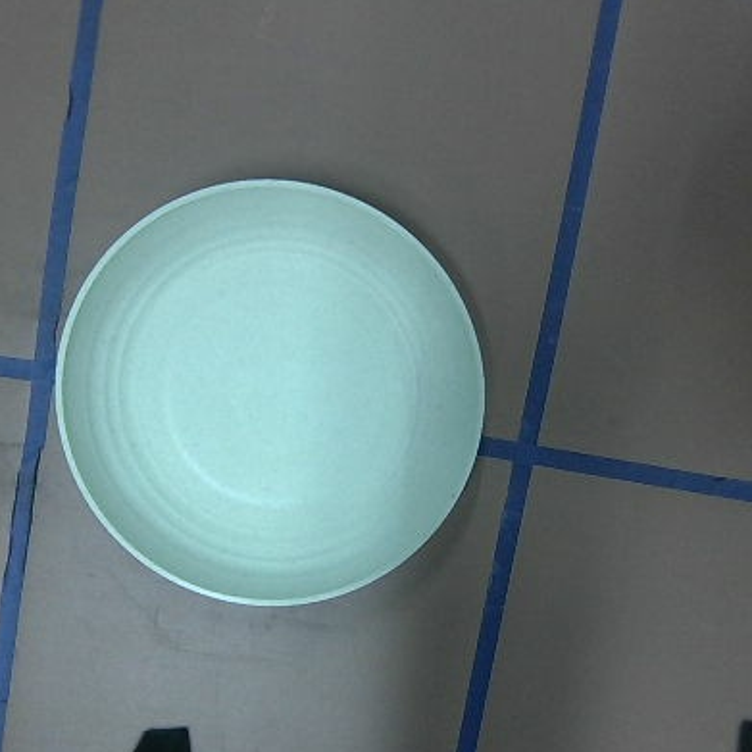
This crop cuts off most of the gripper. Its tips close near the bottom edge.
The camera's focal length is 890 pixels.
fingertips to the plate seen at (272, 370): 30 cm
